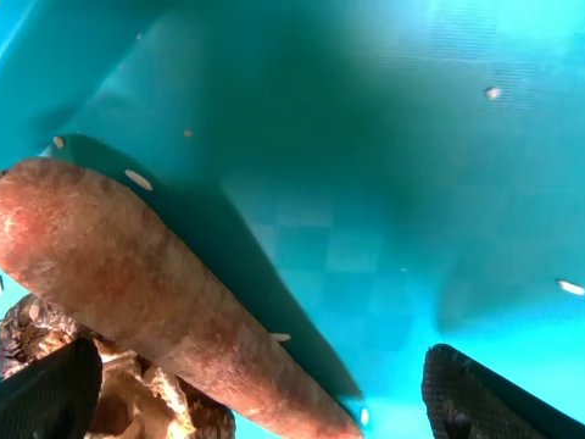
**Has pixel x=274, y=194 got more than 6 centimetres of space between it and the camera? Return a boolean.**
True

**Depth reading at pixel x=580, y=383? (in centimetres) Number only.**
12.1

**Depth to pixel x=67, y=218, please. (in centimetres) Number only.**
6.6

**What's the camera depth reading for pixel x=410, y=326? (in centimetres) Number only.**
10.9

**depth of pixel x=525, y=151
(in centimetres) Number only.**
8.7

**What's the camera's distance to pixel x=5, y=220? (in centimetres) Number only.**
6.3

